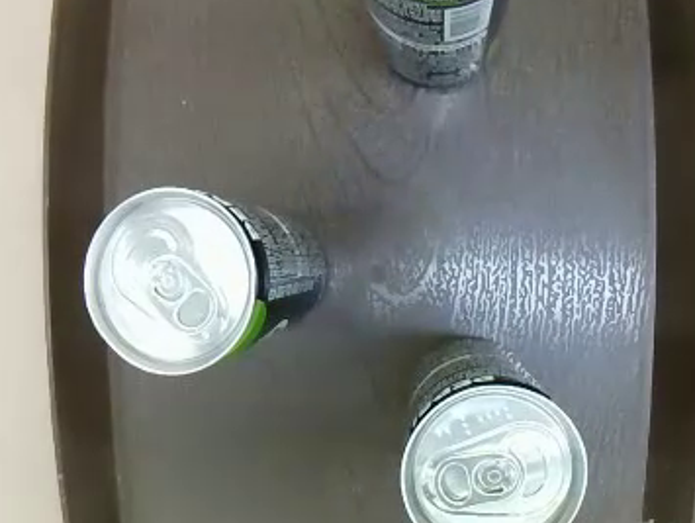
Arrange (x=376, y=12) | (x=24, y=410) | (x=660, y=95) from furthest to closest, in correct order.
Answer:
(x=24, y=410) > (x=660, y=95) > (x=376, y=12)

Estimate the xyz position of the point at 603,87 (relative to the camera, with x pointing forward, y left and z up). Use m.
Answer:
(0.292, -0.110, 0.079)

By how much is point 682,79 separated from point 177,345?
0.234 m

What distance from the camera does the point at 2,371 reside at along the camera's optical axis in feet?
1.073

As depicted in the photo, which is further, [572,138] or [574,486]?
[572,138]

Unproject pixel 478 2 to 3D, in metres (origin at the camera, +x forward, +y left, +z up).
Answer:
(0.201, -0.038, 0.078)

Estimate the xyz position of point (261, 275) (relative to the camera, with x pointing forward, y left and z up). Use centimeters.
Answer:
(19.4, 2.4, -0.3)

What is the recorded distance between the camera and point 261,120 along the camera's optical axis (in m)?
0.308

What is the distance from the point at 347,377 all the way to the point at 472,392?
127 mm

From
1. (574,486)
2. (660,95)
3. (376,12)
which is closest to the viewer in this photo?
(574,486)

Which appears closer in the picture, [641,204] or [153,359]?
[153,359]

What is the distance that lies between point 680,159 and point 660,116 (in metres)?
0.022

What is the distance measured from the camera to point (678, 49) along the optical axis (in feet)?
0.916

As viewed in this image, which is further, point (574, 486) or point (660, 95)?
point (660, 95)

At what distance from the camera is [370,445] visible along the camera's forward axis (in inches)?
12.01

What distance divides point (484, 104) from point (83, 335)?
0.673 ft

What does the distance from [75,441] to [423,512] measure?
0.617 feet

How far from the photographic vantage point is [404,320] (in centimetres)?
30.2

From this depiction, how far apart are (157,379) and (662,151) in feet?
0.817

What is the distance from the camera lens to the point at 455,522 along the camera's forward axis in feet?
0.608

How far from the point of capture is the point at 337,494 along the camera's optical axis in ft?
1.008

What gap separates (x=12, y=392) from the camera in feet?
1.072

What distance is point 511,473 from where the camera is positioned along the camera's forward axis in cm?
18.4
